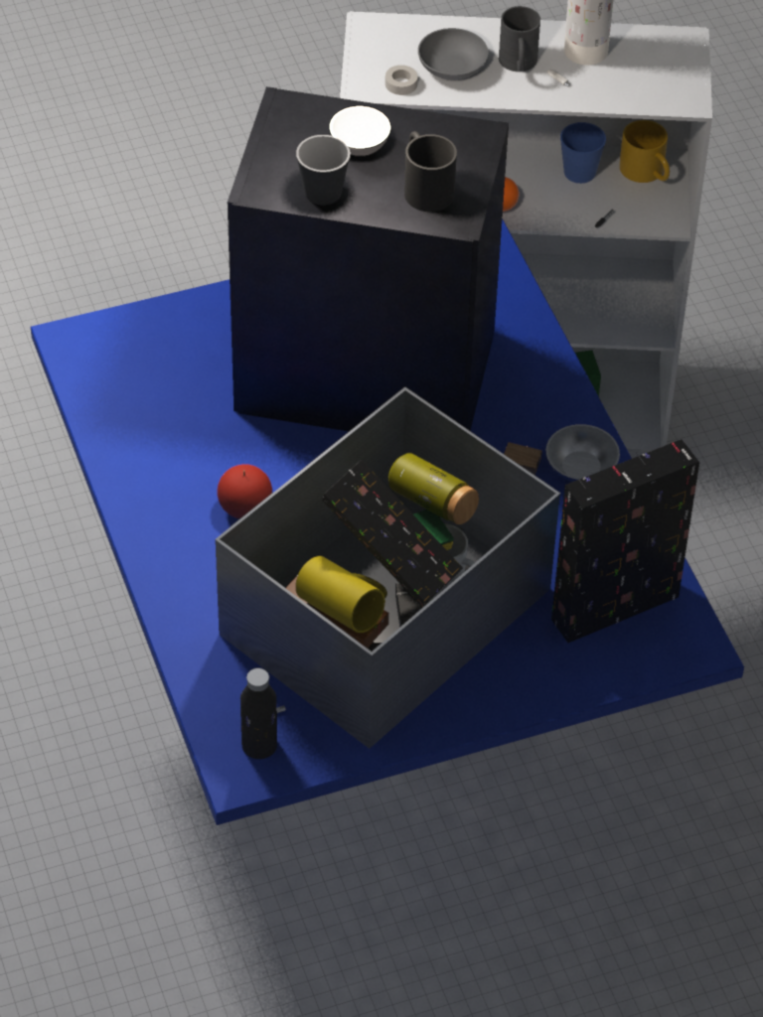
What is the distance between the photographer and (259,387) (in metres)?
4.498

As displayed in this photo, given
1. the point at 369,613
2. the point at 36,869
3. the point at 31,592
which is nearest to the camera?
the point at 369,613

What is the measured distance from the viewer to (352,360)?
440.8 centimetres

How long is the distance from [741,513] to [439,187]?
4.877 feet

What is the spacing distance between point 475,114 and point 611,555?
1317 millimetres

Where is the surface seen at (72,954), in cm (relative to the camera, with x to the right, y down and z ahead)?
(-51.2, 73.9, 481.0)

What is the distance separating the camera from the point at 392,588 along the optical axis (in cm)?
433.1

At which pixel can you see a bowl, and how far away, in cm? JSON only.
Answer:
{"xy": [361, 129], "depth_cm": 430.6}

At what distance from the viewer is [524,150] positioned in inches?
206.44

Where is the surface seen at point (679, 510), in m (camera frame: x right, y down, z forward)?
(0.426, 0.004, 4.163)

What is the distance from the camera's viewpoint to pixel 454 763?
5.073 meters

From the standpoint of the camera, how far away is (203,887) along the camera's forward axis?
16.074 feet

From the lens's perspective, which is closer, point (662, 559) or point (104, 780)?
point (662, 559)

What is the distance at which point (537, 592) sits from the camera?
4.310 metres

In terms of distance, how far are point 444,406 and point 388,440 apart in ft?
0.472

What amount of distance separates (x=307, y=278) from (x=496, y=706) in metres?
0.690

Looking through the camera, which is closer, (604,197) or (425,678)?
(425,678)

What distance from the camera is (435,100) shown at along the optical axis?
4.906 m
